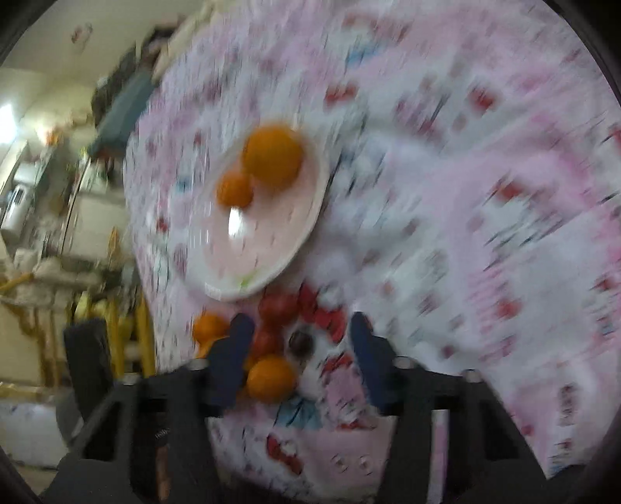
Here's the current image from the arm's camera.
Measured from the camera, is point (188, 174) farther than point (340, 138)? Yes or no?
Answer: yes
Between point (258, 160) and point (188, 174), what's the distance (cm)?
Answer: 21.1
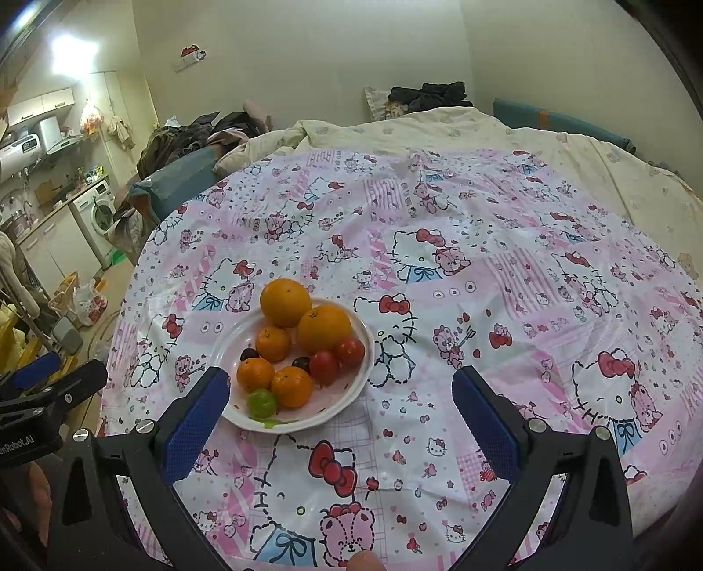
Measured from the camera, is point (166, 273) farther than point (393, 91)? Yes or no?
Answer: no
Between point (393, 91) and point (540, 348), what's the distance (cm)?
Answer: 158.7
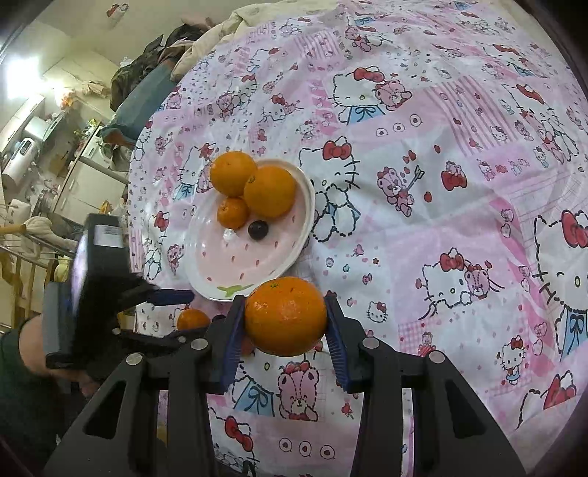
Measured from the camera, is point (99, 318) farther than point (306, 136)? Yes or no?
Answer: no
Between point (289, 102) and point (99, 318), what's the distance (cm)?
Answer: 38.8
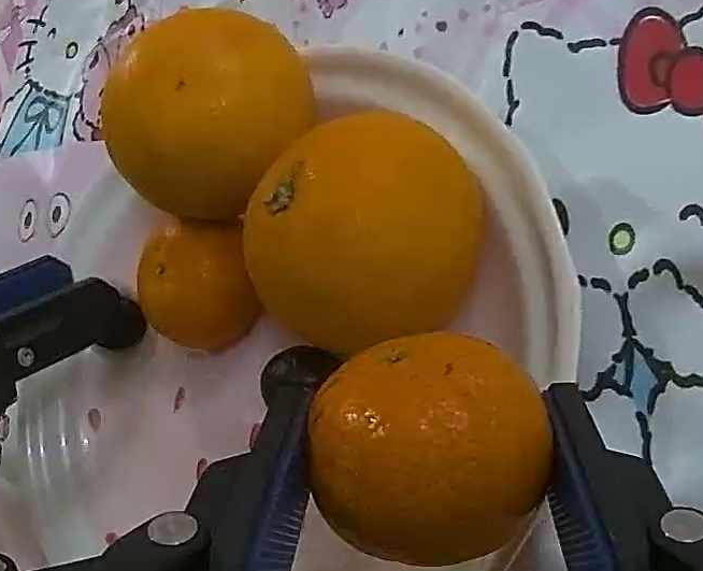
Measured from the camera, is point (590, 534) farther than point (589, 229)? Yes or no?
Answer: no
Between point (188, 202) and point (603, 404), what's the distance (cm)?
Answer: 12.4
